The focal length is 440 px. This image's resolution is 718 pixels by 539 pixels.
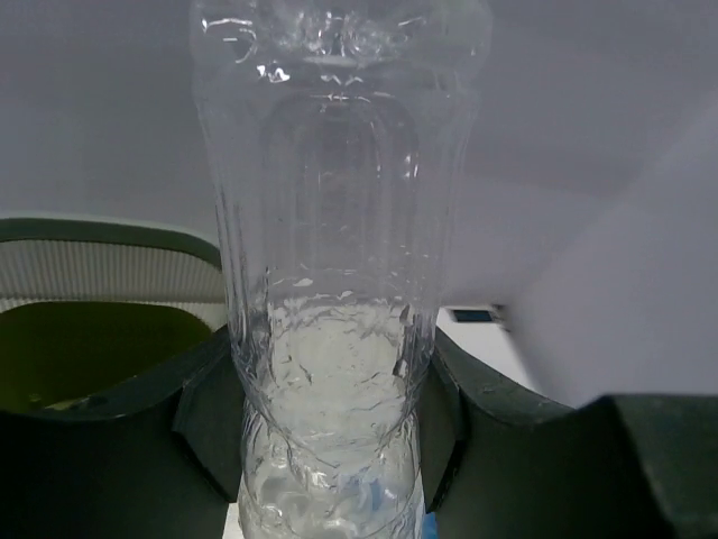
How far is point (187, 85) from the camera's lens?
45.1cm

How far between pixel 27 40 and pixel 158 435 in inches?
18.57

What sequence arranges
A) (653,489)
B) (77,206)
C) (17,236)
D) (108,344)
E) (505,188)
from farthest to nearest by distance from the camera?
1. (505,188)
2. (77,206)
3. (108,344)
4. (17,236)
5. (653,489)

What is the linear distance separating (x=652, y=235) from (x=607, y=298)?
13.1cm

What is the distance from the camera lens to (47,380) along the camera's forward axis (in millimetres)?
477

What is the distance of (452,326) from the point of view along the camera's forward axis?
874mm

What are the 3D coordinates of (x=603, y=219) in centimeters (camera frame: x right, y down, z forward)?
(45.4, -9.8, 78.6)

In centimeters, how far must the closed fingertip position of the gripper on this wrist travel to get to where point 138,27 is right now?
39.9

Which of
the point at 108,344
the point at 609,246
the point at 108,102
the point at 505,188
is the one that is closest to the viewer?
the point at 108,102

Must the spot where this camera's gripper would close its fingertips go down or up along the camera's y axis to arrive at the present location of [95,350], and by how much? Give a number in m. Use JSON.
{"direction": "down", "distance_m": 0.069}

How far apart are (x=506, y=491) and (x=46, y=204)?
2.000ft

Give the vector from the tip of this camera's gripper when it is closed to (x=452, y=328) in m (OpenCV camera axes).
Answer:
(0.207, 0.091, 0.720)

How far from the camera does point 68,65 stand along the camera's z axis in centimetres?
41.3

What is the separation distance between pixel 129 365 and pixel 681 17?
77.0 centimetres

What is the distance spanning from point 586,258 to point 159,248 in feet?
2.46

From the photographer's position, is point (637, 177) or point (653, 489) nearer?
point (653, 489)

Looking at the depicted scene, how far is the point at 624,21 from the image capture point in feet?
1.66

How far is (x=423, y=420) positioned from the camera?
0.11 m

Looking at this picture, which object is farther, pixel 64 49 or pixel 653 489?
pixel 64 49

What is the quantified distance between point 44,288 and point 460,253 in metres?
0.61

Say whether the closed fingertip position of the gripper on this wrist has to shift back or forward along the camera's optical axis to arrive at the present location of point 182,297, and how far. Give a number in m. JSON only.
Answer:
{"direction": "forward", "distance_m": 0.304}

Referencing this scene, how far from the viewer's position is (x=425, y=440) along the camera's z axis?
112 millimetres

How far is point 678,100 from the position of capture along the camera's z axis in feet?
2.02

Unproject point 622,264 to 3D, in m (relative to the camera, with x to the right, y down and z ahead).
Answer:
(0.473, -0.016, 0.760)

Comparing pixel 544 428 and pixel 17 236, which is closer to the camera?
pixel 544 428

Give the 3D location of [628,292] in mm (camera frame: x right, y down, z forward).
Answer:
(476, 32, 747)

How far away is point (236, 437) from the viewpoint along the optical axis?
117 millimetres
